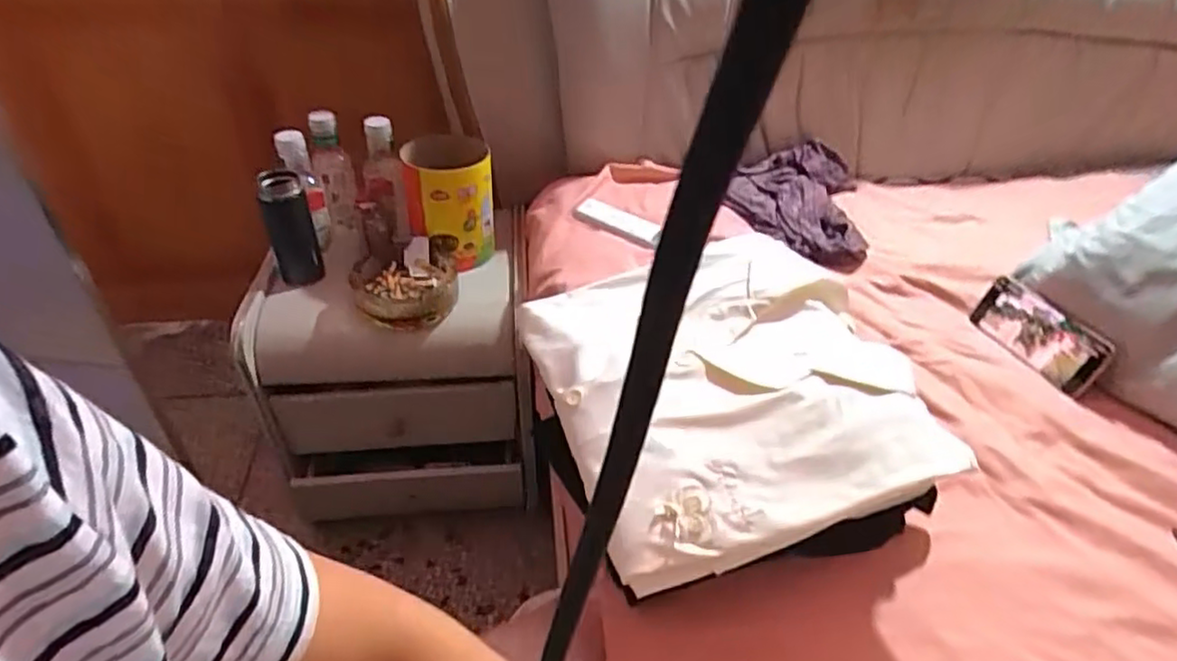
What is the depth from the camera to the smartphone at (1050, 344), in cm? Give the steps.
Edges: (986, 291), (1099, 375)
Real span parallel to the image plane: about 18.2 cm
Span in pixels = sqrt((1099 - 986)^2 + (375 - 291)^2) = 141 px
Focal length: about 670 px
Depth = focal length * real span / span in pixels = 670 * 18.2 / 141 = 86.5 cm
